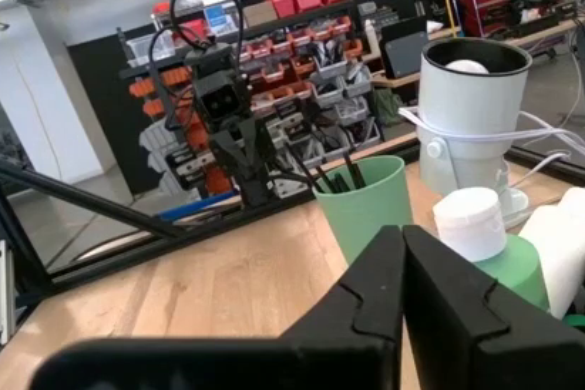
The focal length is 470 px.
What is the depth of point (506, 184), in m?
0.524
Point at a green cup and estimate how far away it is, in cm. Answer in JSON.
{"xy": [372, 207], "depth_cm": 38.9}
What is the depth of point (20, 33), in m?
4.313
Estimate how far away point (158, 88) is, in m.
2.392
